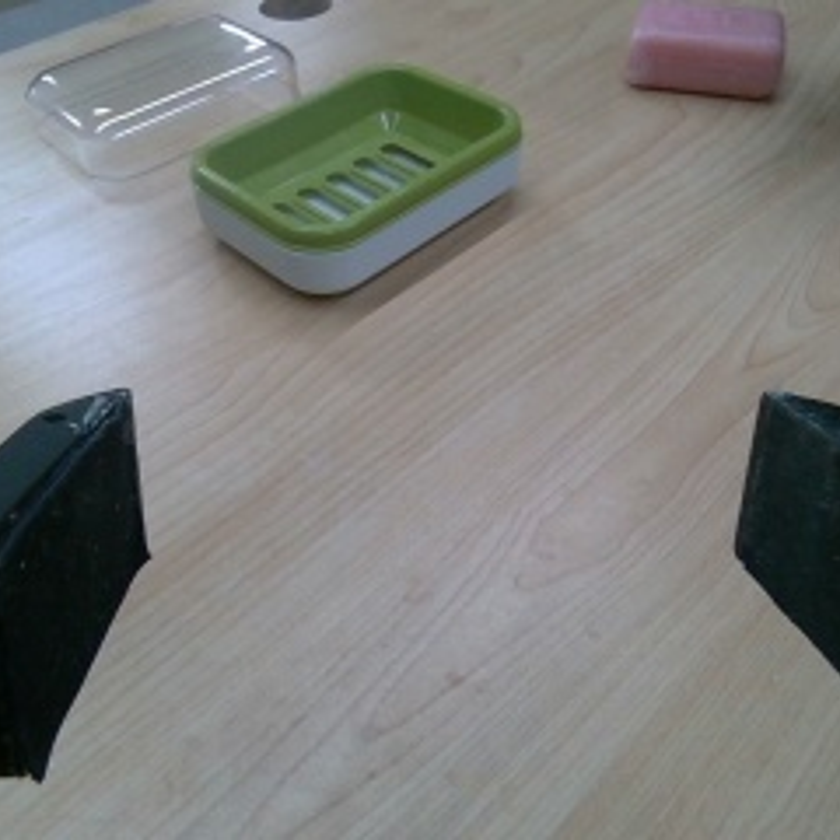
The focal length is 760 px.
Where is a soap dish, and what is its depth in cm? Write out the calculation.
Location: (358, 166)
Edge pixels: (224, 241), (510, 110)
Span in the image = √((510 - 224)² + (241 - 110)²) = 315 px
Physical span ≈ 13.6 cm
Depth = focal length · physical span / span in the image = 760 · 13.6 / 315 = 32.8 cm
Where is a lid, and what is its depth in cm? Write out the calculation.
Location: (162, 92)
Edge pixels: (48, 139), (284, 49)
Span in the image = √((284 - 48)² + (139 - 49)²) = 253 px
Physical span ≈ 13.5 cm
Depth = focal length · physical span / span in the image = 760 · 13.5 / 253 = 40.6 cm
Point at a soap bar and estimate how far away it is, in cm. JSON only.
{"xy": [708, 47], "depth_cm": 38.4}
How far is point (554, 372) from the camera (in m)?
0.277
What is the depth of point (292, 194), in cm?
34.3
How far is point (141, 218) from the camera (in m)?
0.354
